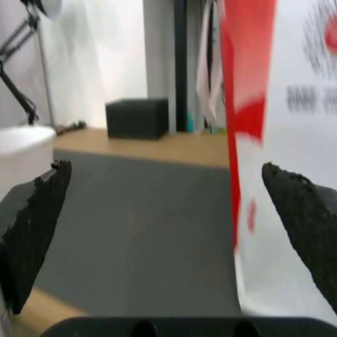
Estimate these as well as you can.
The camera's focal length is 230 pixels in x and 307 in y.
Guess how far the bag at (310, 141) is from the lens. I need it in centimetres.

roughly 19.1cm

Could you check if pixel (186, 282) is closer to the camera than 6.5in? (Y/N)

N

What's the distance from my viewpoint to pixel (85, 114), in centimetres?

roughly 101.6cm

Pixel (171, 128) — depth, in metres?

roughly 1.098m

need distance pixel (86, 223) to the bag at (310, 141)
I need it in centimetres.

roughly 33.5cm

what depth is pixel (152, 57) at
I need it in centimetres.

roughly 89.2cm

